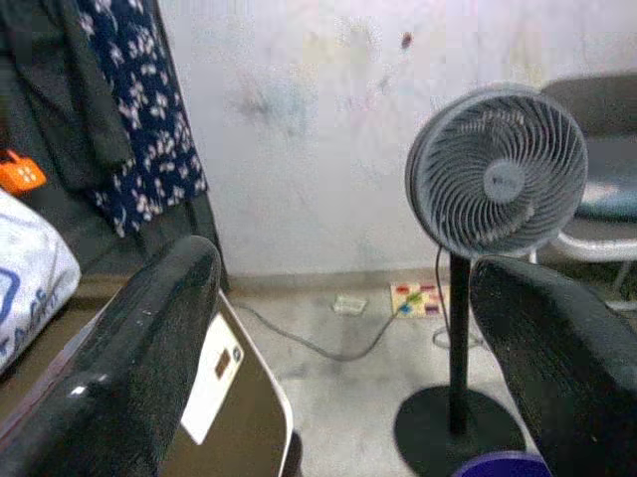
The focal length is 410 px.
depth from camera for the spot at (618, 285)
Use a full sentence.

Seen from the camera, the spot at (618, 285) lies at a depth of 134.4 centimeters.

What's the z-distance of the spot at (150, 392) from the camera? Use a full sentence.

The spot at (150, 392) has a depth from the camera of 6.4 centimeters.

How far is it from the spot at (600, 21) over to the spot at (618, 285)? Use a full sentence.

The vector from the spot at (600, 21) to the spot at (618, 285) has a length of 82.2 centimeters.

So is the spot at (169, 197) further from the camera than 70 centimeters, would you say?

Yes

